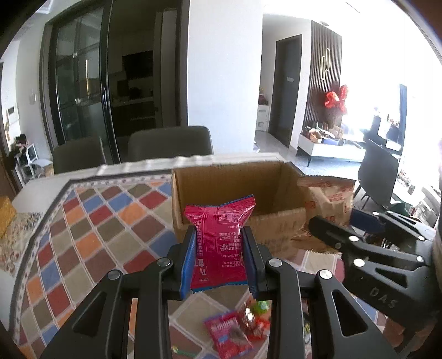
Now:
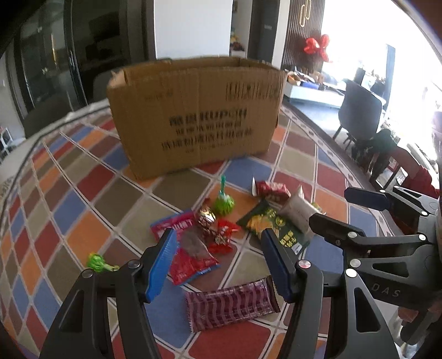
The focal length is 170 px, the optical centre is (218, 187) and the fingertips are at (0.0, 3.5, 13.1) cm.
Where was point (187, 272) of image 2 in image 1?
[232, 354]
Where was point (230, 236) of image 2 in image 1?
[264, 329]
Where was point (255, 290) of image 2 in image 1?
out of view
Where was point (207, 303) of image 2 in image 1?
out of view
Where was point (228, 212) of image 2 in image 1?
[263, 312]
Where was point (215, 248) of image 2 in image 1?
[253, 338]
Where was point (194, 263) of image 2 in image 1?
[237, 349]
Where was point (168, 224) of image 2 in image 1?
[219, 321]
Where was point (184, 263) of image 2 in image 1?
[230, 349]
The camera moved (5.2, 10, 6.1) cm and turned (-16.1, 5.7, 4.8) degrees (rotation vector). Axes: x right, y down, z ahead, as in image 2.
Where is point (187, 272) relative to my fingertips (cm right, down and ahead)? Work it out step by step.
In image 1: (232, 354)
Lens distortion: too large to triangulate
Depth by eye ≈ 15.7 cm
Right of the camera ≈ -3.2 cm
Down from the camera ≈ 8.7 cm
Offset = (right, down, depth) - fingertips = (-3.2, 8.7, 15.7) - (0.0, 3.5, 13.1) = (-3.2, 5.2, 2.6) cm
Is that point where the fingertips would close? no
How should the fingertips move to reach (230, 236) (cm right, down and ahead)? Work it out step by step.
In image 1: (264, 329)
Lens distortion: too large to triangulate
Depth by eye ≈ 18.8 cm
Right of the camera = (x - centre x) * depth / focal length = (230 - 218) * 18.8 / 170 = 1.3 cm
Down from the camera = (y - centre y) * depth / focal length = (236 - 187) * 18.8 / 170 = 5.4 cm
Offset = (right, down, depth) - fingertips = (1.3, 5.4, 18.8) - (0.0, 3.5, 13.1) = (1.3, 1.9, 5.7) cm
Is that point where the fingertips would close? no
